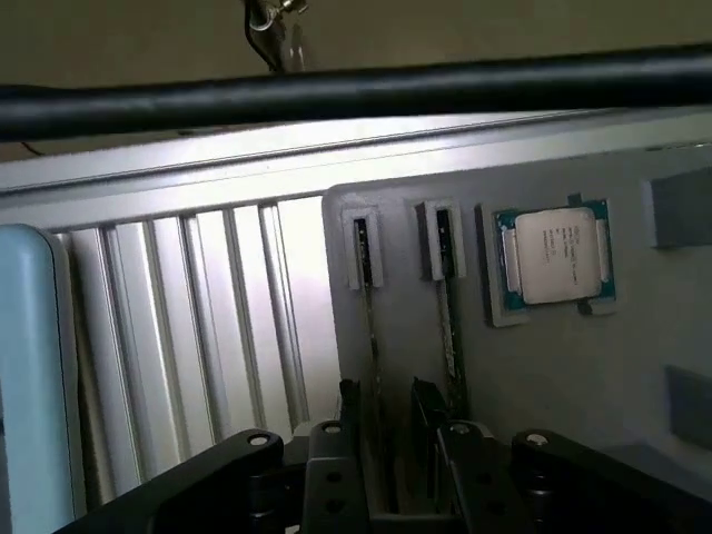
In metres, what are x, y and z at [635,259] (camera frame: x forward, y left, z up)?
(0.214, -0.139, 0.006)

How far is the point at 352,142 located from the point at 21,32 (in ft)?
3.961

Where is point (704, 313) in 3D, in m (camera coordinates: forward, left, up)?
(0.216, -0.175, -0.021)

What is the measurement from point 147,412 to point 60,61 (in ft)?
3.732

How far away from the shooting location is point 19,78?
1008 millimetres

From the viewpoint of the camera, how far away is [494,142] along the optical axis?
21.8cm

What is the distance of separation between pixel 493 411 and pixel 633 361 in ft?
0.245

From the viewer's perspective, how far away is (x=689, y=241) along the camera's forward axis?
0.194 m

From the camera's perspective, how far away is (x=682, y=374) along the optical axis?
0.684 ft

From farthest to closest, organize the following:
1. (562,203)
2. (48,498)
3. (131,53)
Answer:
(131,53) → (562,203) → (48,498)

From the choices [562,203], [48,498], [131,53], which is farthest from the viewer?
[131,53]

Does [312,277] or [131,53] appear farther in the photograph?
[131,53]

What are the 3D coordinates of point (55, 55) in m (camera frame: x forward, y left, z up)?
(1.012, 0.702, 0.507)

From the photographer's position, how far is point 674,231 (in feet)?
0.662

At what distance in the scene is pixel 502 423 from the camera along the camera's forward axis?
21.4 cm

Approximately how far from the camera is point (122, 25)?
101.7 centimetres

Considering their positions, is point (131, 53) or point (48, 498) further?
point (131, 53)

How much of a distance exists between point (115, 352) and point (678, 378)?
276 millimetres

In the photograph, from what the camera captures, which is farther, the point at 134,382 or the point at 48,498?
the point at 134,382

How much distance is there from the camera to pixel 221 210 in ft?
0.705

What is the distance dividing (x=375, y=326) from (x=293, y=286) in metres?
0.045

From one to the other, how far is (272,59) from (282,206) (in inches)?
11.69

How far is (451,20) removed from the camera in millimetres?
1057
